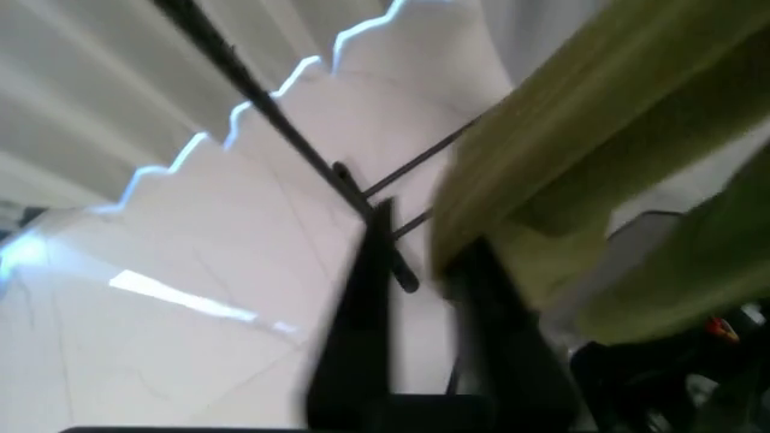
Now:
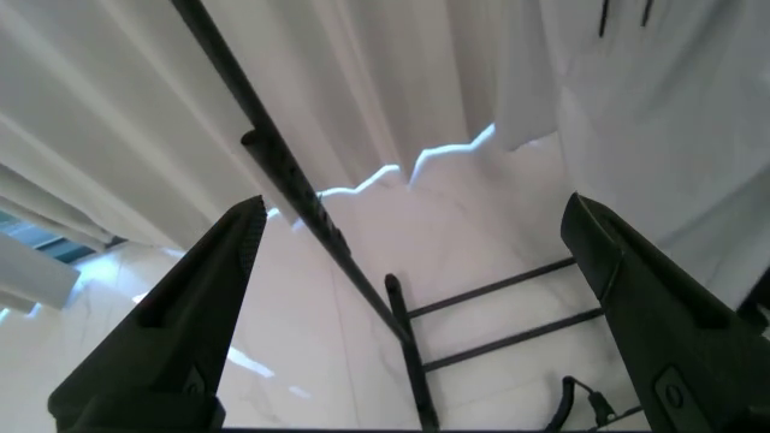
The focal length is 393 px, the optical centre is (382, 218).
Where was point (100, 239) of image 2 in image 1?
[9, 217]
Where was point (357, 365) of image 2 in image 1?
[328, 254]
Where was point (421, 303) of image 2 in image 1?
[374, 181]
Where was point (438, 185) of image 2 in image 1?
[363, 65]
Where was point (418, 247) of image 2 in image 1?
[357, 130]
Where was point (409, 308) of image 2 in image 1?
[363, 188]
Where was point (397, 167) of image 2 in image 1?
[317, 58]
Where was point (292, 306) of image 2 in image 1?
[247, 221]
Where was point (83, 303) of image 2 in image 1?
[18, 288]
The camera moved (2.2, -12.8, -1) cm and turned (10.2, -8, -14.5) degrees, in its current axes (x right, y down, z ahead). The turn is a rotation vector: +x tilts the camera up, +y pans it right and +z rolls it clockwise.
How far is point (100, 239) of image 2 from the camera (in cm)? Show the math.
In image 1: (9, 217)
Lens distortion: too large to triangulate
Depth by eye: about 137.1 cm
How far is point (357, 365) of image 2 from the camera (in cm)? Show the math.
In image 1: (328, 254)
Lens distortion: small
Corrected for the turn = (328, 254) rotated by (-10.2, 8, 14.5) degrees = (366, 317)
Shift in y = 317 - 365 = -48 px
Pixels from centre = 317 - 218 = 99 px
Depth = (focal length * move down - pixels from centre * move ahead) / shift = (393 * (-12.8) - 99 * (-1)) / (-48) = (-5030.4 - (-99)) / (-48) = -4931.4 / (-48) = 102.7 cm
